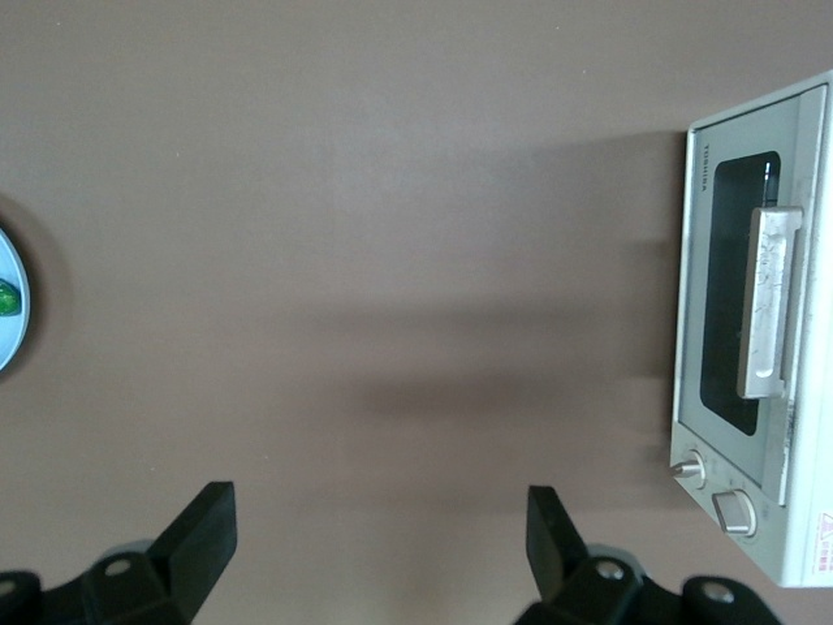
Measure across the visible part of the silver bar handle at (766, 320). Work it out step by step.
Real span ≈ 13.4 cm
Edge pixels: (760, 397), (777, 207)
Span in pixels = √((777 - 760)² + (397 - 207)²) = 191 px
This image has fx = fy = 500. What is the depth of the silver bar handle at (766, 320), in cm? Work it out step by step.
Depth = focal length · real span / span in pixels = 500 · 13.4 / 191 = 35.1 cm
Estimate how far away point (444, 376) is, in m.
0.553
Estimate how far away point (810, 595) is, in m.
0.602
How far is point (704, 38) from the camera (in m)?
0.491
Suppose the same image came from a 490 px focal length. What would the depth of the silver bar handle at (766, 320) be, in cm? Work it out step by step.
Depth = focal length · real span / span in pixels = 490 · 13.4 / 191 = 34.4 cm
